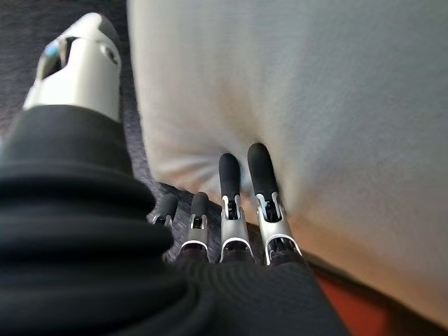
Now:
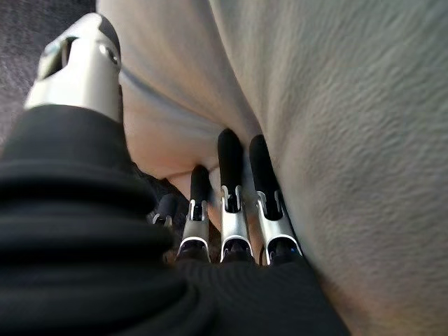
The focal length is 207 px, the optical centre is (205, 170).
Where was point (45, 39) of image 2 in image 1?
hidden
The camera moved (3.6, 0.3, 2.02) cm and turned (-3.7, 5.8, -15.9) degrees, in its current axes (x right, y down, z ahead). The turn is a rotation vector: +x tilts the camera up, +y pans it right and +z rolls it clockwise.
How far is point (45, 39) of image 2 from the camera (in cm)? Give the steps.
Match in image 1: hidden, so can't triangulate
Depth ~ 30.3 cm
